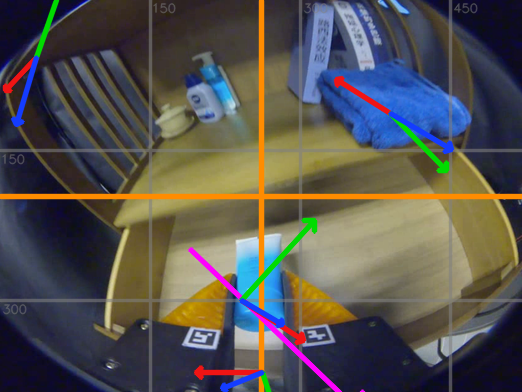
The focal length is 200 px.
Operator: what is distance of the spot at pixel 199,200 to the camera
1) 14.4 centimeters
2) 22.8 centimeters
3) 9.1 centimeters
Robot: 2) 22.8 centimeters
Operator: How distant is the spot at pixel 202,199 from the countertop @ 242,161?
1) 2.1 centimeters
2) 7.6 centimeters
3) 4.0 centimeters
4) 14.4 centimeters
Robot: 2) 7.6 centimeters
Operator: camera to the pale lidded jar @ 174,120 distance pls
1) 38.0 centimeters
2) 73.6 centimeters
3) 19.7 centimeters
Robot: 1) 38.0 centimeters
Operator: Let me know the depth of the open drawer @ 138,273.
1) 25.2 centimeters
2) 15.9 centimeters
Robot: 1) 25.2 centimeters
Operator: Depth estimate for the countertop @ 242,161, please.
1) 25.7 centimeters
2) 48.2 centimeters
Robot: 1) 25.7 centimeters
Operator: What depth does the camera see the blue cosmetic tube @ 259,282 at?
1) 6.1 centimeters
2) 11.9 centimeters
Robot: 2) 11.9 centimeters
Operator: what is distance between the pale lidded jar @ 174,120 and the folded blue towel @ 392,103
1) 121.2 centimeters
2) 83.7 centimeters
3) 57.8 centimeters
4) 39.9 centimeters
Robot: 4) 39.9 centimeters
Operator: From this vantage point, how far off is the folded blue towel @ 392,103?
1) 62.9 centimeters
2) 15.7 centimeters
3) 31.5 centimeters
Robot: 2) 15.7 centimeters
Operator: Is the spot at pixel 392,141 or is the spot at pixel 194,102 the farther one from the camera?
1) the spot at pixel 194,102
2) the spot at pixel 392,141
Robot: 1) the spot at pixel 194,102
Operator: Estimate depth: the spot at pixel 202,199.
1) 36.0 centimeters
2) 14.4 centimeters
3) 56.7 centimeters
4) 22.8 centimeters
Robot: 4) 22.8 centimeters
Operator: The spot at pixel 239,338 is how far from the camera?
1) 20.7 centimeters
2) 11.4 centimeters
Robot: 1) 20.7 centimeters
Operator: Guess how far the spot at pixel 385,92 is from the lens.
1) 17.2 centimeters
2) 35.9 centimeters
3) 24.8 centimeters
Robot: 1) 17.2 centimeters
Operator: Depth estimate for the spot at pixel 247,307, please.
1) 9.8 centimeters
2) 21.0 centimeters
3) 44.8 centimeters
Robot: 1) 9.8 centimeters
